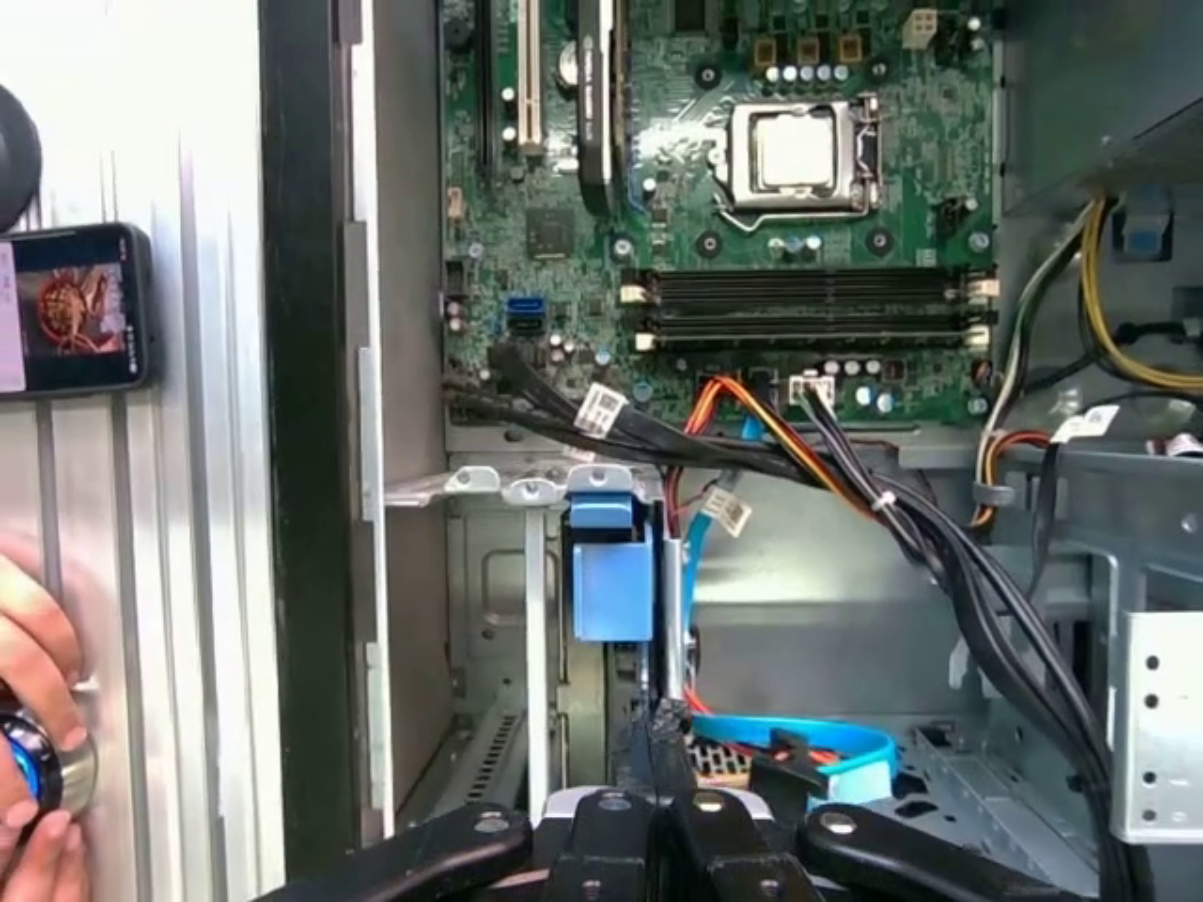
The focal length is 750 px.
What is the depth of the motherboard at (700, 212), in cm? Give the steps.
Real size: about 24.4 cm
Edges: (444, 212), (993, 212)
Size in pixels = 993 - 444 = 549 px
Depth = focal length * real size / size in pixels = 750 * 24.4 / 549 = 33.3 cm
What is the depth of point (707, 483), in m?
0.30
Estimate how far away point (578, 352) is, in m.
0.34
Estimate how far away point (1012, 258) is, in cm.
33.6
